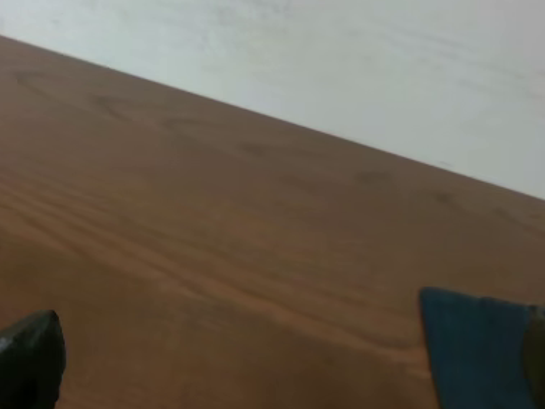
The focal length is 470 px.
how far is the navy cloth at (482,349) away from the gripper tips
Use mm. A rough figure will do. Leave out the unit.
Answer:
307
